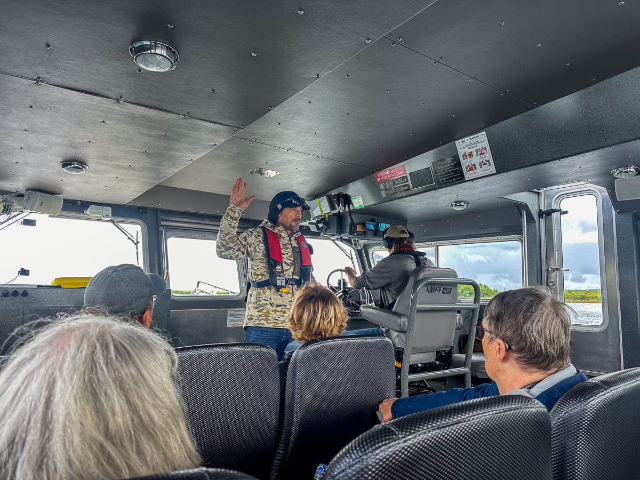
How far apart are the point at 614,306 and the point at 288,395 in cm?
392

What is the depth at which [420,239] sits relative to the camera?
6.08 metres

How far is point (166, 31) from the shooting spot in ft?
6.35

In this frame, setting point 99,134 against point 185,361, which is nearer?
point 185,361

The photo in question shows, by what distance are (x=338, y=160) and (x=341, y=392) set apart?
296cm

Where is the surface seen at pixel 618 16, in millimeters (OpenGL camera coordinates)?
(1414, 1055, -2102)

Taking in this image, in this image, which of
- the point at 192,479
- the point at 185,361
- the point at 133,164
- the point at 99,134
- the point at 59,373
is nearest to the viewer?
the point at 192,479

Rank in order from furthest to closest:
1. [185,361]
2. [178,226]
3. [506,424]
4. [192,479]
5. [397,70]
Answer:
1. [178,226]
2. [397,70]
3. [185,361]
4. [506,424]
5. [192,479]

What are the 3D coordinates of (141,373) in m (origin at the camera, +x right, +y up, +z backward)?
(-0.23, -0.17, -0.58)

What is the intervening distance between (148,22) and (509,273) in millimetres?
4523

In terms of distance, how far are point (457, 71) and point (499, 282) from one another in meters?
3.23

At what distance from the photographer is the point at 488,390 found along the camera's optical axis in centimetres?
164

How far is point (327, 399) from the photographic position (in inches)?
63.6

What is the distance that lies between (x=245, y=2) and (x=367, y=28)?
514mm

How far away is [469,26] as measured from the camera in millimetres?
2184

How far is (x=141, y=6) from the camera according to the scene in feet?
5.77

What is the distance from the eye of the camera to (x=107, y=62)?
219 cm

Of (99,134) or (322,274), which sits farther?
(322,274)

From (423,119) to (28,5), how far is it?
2.50 m

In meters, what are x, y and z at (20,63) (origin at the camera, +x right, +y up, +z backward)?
(-1.48, 0.87, -2.19)

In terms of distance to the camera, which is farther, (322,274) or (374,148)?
(322,274)

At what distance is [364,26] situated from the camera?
1870mm

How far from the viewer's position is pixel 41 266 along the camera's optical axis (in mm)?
4809
